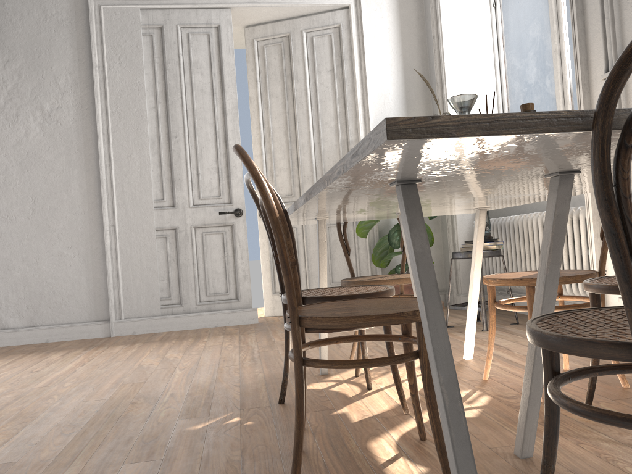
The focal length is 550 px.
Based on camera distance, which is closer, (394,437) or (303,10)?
(394,437)

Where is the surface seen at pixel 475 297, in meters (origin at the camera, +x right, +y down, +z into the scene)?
(0.77, 0.27, 2.66)

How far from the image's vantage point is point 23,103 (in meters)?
4.61

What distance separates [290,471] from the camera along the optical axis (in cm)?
154

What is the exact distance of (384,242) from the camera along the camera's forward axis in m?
4.80

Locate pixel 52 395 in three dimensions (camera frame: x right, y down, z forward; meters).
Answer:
(-1.28, 0.75, 2.66)

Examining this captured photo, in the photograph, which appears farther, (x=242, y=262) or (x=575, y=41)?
(x=242, y=262)

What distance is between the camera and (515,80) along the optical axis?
180 inches

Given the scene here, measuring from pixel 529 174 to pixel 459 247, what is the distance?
3575 mm

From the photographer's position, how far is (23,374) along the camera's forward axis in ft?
10.6

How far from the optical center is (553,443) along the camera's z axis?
1.08m

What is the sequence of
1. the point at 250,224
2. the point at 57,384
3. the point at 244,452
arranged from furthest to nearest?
1. the point at 250,224
2. the point at 57,384
3. the point at 244,452

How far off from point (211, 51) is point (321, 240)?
10.2 ft

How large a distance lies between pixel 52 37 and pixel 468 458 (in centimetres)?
493

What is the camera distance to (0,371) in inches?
134

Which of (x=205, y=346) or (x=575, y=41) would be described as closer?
(x=575, y=41)

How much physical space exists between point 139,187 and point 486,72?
10.5ft

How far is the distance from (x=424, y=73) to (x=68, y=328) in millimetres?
3883

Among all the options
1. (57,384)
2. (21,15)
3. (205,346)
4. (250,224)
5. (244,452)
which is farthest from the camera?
(250,224)

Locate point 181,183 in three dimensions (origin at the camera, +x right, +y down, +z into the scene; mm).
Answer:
(-1176, -509, 4793)

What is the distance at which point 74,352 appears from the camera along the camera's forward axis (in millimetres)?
3926

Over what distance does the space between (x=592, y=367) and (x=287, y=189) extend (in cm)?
427

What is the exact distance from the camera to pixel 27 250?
4585 millimetres
